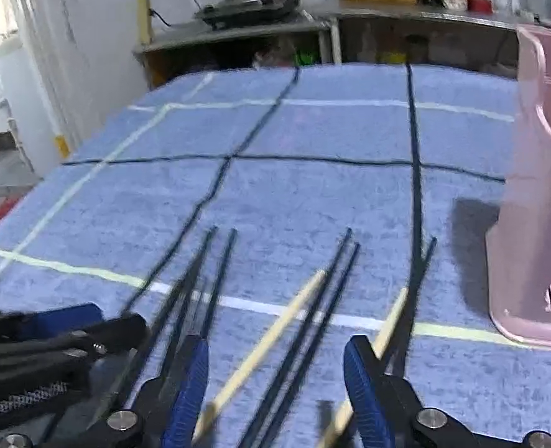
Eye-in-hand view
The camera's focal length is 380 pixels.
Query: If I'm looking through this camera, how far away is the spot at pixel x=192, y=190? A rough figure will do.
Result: 321 millimeters
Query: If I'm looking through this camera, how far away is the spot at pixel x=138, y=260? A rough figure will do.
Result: 260 millimeters
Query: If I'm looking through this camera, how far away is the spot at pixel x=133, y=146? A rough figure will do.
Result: 420 millimeters
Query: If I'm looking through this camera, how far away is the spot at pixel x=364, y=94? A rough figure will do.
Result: 452 millimeters
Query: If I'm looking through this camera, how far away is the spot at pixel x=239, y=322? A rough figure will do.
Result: 206 millimeters
